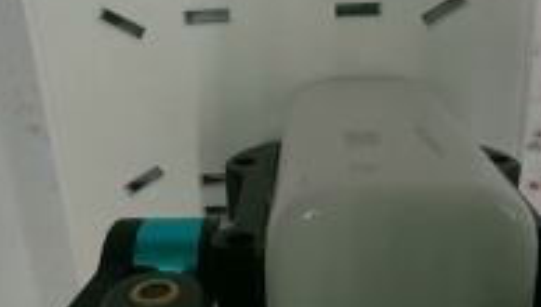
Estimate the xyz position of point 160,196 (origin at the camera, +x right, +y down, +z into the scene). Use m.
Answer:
(-0.020, 0.008, 0.114)

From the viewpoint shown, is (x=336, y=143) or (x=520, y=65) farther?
(x=520, y=65)

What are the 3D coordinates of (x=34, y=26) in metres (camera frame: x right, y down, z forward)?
(-0.040, -0.021, 0.105)

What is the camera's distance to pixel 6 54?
136 millimetres

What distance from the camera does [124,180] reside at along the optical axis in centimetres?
11.3

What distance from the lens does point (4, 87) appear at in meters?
0.138

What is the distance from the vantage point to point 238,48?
0.104 meters

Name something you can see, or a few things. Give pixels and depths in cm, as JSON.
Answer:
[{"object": "white USB charger", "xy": [397, 286], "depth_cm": 6.3}]

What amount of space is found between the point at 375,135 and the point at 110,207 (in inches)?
2.47

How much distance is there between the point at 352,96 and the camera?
0.325 ft

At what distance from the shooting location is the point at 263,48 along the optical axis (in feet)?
0.341

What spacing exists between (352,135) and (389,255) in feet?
0.051

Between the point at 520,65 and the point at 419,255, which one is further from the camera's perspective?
the point at 520,65

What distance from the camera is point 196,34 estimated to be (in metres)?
0.104

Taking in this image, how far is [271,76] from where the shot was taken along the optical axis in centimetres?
10.5

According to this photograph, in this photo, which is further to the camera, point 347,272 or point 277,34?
point 277,34

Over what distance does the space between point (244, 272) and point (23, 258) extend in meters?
0.097

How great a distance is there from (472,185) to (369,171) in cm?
1.1
